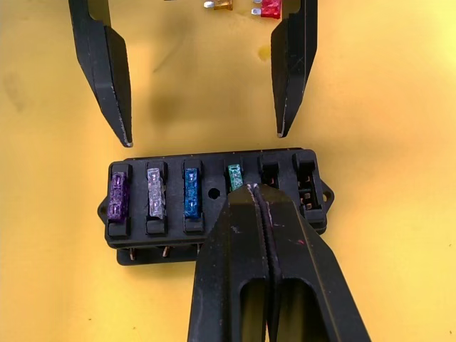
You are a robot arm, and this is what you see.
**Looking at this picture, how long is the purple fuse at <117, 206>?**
Approx. 0.020 m.

